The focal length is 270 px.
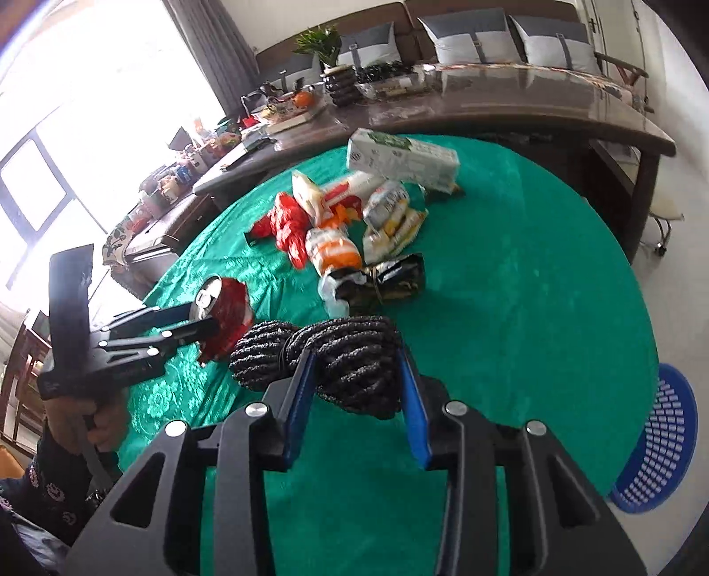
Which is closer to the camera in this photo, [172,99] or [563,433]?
[563,433]

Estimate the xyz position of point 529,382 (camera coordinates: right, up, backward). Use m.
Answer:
(0.120, -0.060, -0.150)

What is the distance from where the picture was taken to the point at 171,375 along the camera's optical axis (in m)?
0.269

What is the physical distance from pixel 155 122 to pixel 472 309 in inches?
89.90

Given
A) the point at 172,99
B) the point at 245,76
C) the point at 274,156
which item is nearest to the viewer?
the point at 274,156

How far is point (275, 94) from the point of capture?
1.502m

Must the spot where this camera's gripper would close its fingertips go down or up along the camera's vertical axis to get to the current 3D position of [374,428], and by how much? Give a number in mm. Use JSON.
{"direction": "down", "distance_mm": 55}

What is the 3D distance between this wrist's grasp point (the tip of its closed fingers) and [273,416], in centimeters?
6.0

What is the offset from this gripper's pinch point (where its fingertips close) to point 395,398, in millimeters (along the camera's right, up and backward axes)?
(17, -9, 18)

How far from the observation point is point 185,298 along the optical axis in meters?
0.359

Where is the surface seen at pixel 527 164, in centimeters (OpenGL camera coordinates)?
(24.3, 18.1, -29.1)

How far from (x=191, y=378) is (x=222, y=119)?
6.721 ft

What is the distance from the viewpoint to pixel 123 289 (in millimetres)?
1244

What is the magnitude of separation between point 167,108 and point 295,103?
1644 millimetres

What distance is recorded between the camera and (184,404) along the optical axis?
0.235m

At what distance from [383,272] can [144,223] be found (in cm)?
143.0

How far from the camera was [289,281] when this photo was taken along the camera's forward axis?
291 millimetres

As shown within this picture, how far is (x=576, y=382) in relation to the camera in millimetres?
134

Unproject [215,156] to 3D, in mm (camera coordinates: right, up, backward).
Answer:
(-716, 719, -1154)

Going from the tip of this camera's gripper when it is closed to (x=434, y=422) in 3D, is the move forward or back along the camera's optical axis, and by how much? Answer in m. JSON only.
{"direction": "back", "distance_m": 0.059}

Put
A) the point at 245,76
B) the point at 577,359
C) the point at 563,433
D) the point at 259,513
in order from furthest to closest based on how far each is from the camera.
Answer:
the point at 245,76 → the point at 577,359 → the point at 563,433 → the point at 259,513

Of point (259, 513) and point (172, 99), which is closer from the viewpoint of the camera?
point (259, 513)

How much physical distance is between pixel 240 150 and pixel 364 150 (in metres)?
0.688

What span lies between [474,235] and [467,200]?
2.42 inches

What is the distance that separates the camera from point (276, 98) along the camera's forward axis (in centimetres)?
64.8

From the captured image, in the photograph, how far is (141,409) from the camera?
0.822 ft

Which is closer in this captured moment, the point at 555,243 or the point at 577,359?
the point at 577,359
